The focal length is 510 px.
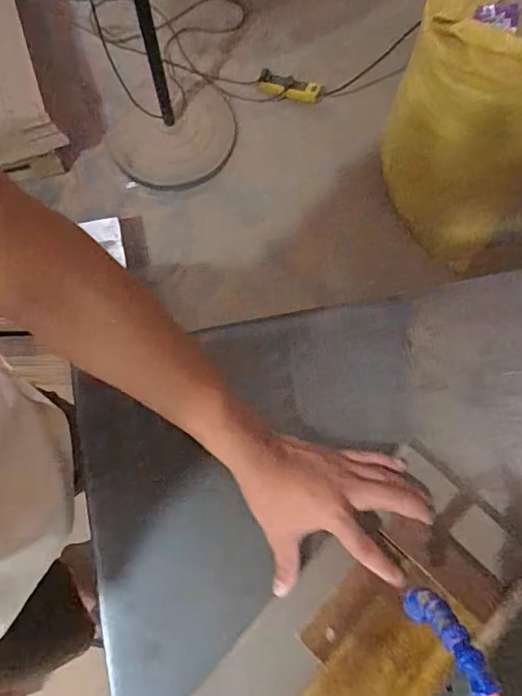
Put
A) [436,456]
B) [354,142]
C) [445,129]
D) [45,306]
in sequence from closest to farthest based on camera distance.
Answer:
[45,306] < [436,456] < [445,129] < [354,142]

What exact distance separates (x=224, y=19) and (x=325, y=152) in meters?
0.55

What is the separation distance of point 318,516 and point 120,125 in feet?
4.57

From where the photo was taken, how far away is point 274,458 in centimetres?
43.4

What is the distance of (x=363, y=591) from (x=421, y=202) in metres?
1.22

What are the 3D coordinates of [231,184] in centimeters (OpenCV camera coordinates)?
(-9.2, -49.8, 154.3)

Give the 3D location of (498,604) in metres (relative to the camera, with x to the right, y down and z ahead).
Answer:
(0.201, 0.218, 0.448)

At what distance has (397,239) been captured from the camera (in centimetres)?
153.5

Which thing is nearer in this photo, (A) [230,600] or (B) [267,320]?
(A) [230,600]

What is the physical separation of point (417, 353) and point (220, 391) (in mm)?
220

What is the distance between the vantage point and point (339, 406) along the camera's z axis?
503mm

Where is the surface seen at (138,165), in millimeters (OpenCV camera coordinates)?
(-374, -559, 1537)

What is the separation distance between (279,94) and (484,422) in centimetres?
143.9

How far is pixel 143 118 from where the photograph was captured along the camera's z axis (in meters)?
1.49

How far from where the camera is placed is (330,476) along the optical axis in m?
0.44

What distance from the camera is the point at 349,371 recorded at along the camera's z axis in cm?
51.0

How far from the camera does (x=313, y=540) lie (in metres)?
0.45

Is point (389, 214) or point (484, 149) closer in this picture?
point (484, 149)

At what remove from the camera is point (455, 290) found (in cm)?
53.5

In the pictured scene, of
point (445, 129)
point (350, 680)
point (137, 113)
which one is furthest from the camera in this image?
point (137, 113)

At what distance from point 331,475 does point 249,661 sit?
6.84 inches

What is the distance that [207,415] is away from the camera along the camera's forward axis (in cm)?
41.1

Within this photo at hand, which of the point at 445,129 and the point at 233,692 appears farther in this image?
the point at 445,129
